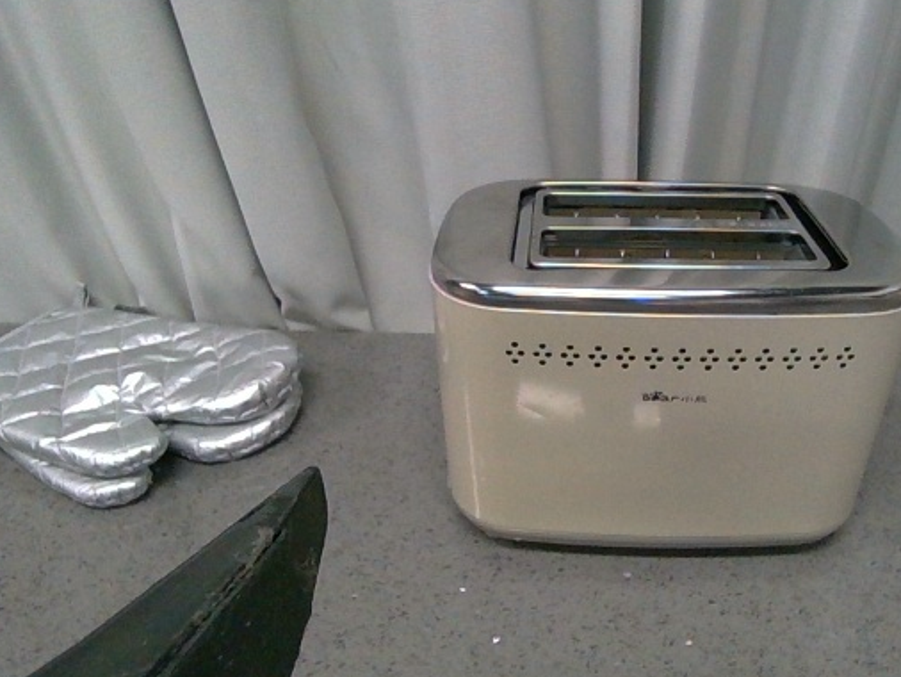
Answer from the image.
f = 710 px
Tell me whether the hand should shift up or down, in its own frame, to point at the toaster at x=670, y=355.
down
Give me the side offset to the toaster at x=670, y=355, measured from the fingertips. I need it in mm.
52 right
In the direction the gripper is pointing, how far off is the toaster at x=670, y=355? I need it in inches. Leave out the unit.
8.5
